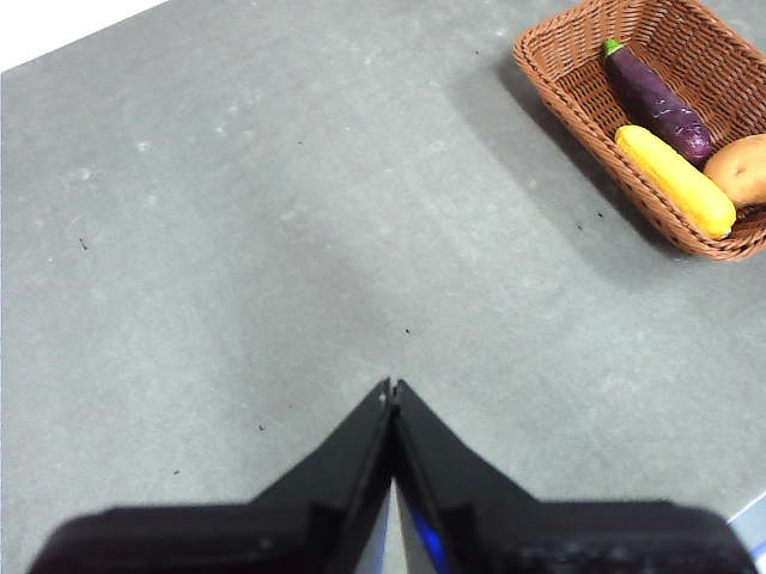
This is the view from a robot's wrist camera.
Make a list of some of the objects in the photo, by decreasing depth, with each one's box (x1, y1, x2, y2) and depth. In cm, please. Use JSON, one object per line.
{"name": "brown wicker basket", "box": [515, 0, 766, 259], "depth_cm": 53.0}
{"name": "purple eggplant", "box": [604, 38, 713, 167], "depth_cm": 52.0}
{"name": "brown potato", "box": [704, 134, 766, 208], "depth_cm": 45.6}
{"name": "yellow zucchini", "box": [615, 126, 736, 239], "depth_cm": 44.2}

